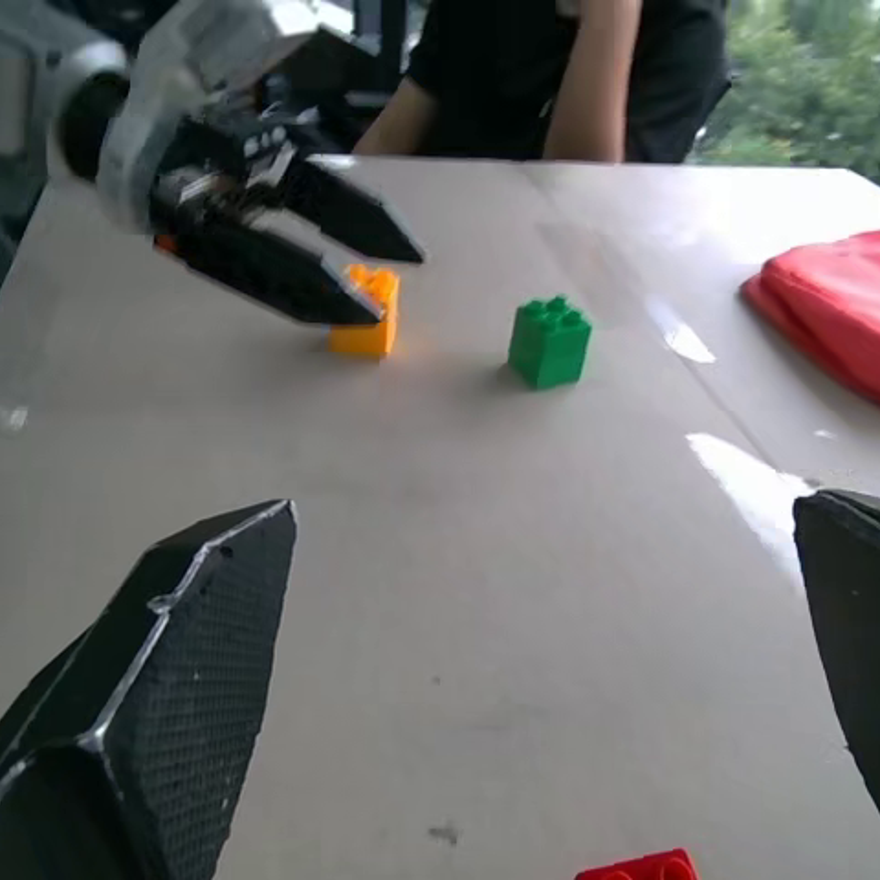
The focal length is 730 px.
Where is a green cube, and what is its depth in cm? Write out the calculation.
Pixel: (552, 330)
Opposite edges: (539, 389), (559, 298)
Apparent size = √((559 - 539)² + (389 - 298)²) = 93 px
Physical size ≈ 5.0 cm
Distance from the camera = focal length · physical size / apparent size = 730 · 5.0 / 93 = 39.2 cm
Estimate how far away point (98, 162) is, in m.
0.276
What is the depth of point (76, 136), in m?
0.278
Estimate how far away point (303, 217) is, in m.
0.340
